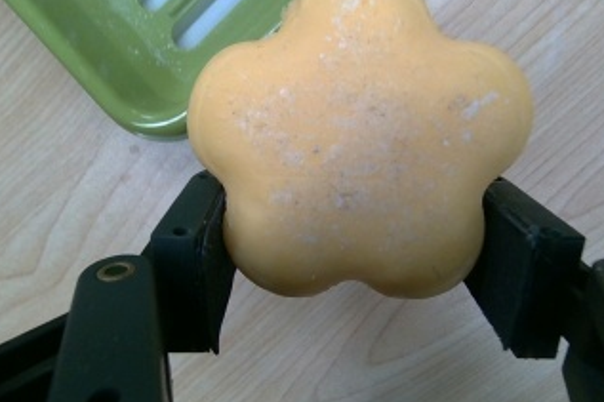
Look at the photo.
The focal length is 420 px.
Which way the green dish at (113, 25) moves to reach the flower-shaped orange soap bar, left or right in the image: right.
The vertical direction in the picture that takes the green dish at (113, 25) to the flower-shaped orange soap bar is down.
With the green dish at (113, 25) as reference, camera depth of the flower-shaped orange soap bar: closer.
